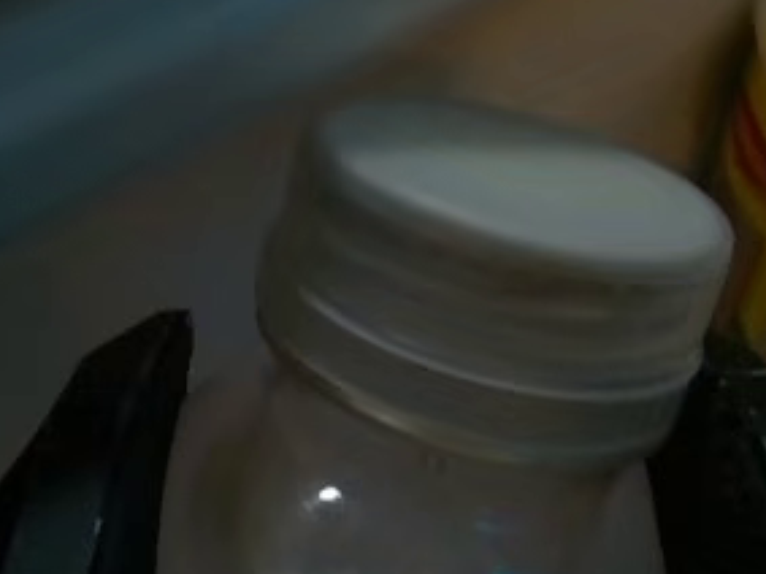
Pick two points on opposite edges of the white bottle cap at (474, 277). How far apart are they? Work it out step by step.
True span ≈ 3.3 cm
Opposite edges: (278, 216), (700, 347)
Span in pixels = √((700 - 278)² + (347 - 216)²) = 442 px
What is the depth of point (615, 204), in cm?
8.0
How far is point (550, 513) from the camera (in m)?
0.087
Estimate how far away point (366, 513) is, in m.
0.088
